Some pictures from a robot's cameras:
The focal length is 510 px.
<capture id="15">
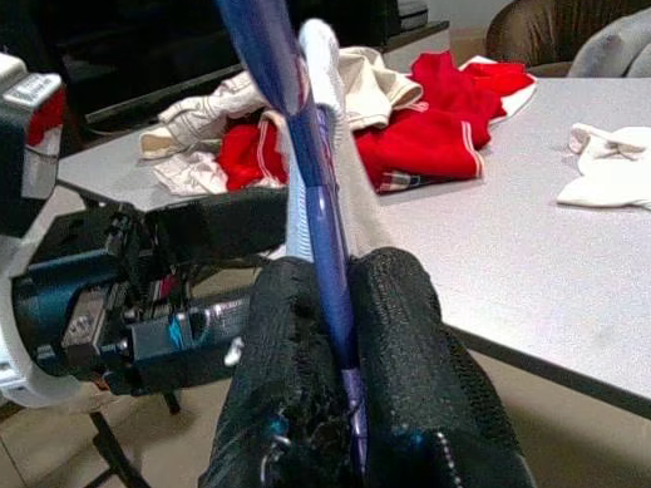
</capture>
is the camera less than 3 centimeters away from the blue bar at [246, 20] No
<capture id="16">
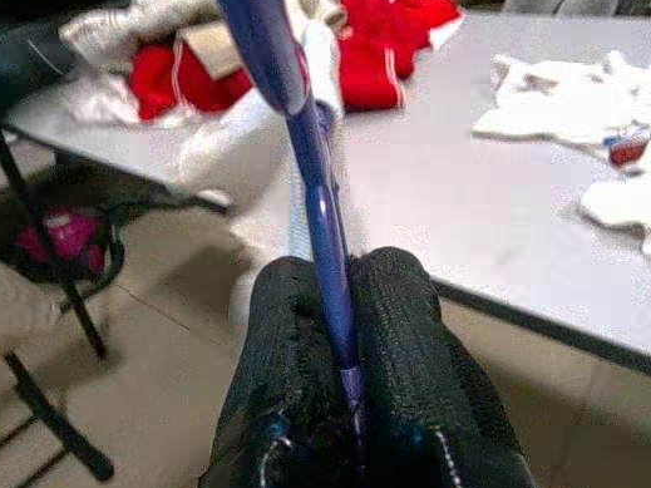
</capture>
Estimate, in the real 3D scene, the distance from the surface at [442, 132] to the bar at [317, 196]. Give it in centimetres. 51.9 centimeters
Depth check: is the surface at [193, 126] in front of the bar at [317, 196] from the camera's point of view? No
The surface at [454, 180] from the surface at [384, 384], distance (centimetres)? 44.0 centimeters
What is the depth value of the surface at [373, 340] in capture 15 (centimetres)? 7.0 centimeters
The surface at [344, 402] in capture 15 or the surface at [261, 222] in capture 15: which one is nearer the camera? The surface at [344, 402] in capture 15
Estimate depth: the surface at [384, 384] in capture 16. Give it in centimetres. 6.3 centimeters
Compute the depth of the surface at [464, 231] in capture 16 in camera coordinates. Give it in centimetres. 41.7 centimeters
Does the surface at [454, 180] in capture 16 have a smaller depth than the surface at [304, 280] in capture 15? No
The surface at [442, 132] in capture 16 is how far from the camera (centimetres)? 57.0 centimeters
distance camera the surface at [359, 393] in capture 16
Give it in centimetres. 7.0 centimeters
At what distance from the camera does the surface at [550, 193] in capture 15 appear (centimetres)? 57.1 centimeters
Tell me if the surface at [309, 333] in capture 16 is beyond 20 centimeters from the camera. No
